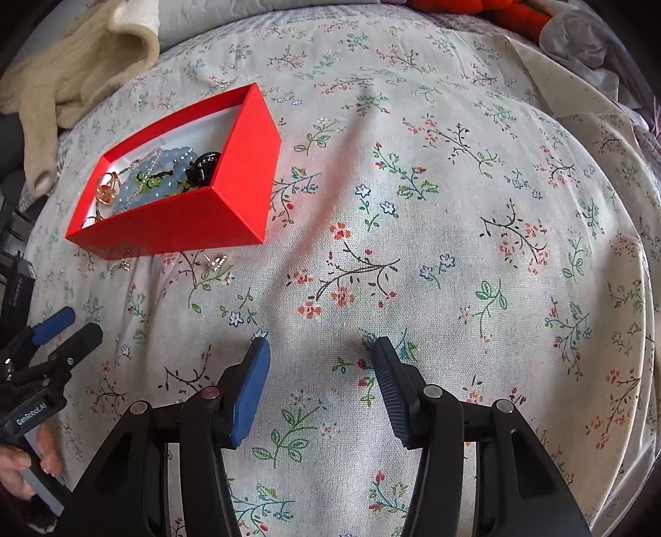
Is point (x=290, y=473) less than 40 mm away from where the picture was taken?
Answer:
nope
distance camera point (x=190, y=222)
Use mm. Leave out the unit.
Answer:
121
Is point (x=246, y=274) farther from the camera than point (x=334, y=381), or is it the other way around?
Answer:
point (x=246, y=274)
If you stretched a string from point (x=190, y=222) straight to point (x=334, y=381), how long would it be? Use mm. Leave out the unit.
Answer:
111
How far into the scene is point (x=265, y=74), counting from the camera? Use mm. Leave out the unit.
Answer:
257
